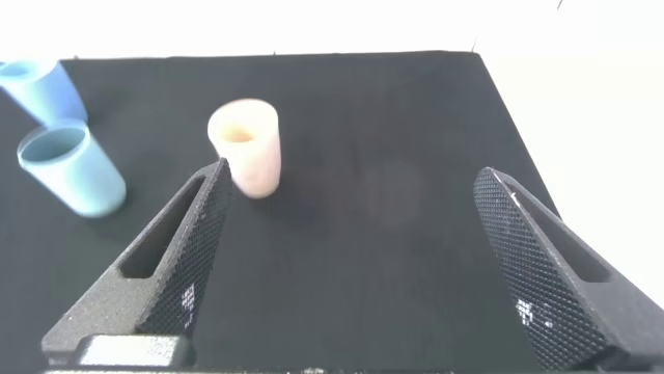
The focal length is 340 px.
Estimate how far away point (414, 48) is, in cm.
67.5
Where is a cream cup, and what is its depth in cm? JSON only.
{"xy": [247, 145], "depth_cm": 36.5}
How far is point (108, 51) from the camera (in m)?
0.686
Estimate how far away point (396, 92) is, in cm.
58.3
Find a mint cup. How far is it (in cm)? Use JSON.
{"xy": [71, 165], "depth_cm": 36.5}
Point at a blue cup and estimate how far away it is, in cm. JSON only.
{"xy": [44, 88], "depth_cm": 47.7}
